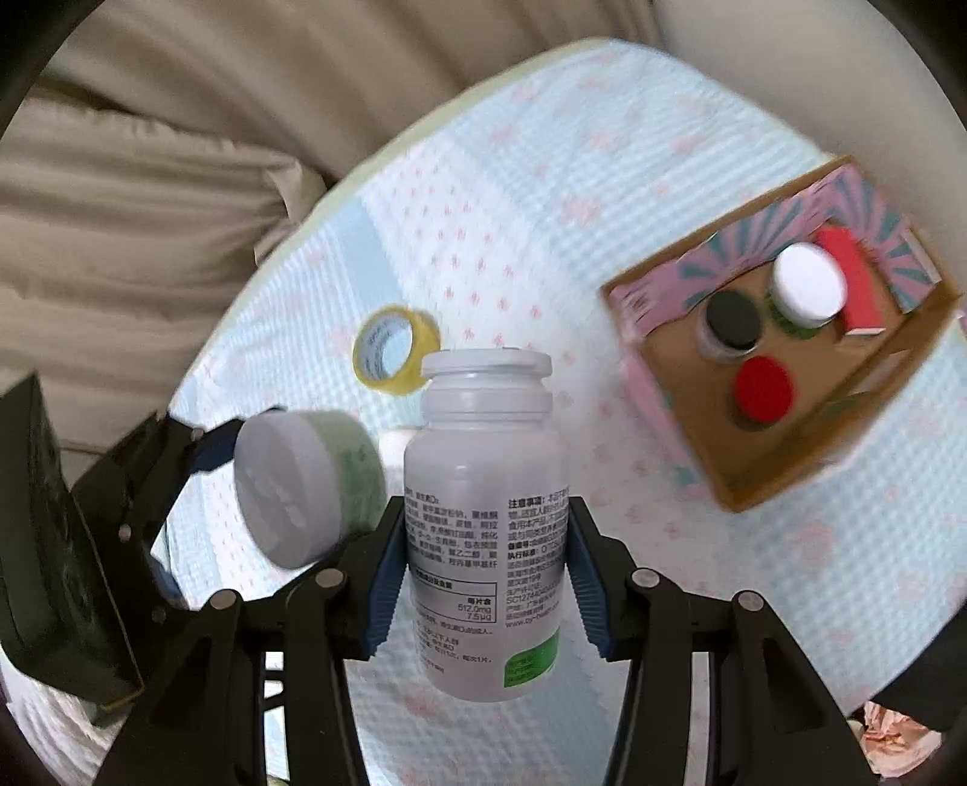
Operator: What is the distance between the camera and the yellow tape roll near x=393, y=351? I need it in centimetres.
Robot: 42 cm.
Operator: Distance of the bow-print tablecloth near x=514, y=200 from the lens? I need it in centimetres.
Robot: 39 cm.
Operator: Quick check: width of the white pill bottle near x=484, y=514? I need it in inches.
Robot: 2 in.
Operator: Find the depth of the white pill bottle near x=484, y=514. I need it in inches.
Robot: 4 in.
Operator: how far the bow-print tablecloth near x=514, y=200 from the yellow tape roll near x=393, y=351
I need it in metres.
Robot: 0.23 m.
